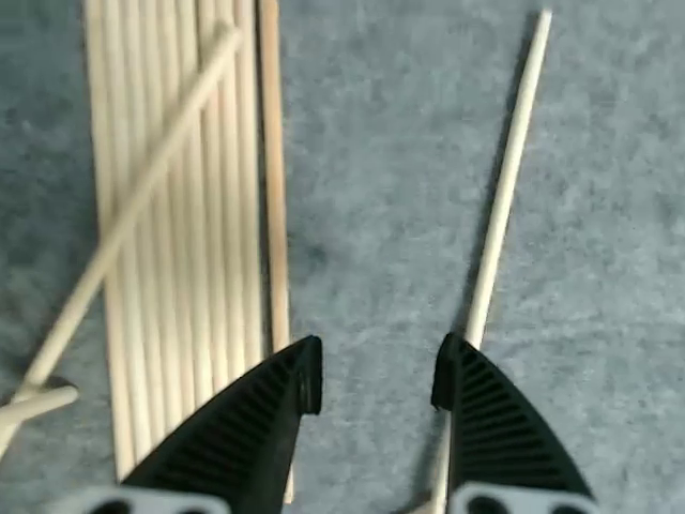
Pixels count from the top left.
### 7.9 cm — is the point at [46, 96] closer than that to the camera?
no

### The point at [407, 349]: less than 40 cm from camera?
yes

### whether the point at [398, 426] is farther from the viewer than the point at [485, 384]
yes

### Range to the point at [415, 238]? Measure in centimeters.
16.7 cm

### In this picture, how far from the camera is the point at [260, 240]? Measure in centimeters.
16.3 cm

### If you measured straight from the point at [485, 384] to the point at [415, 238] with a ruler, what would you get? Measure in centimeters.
7.3 cm

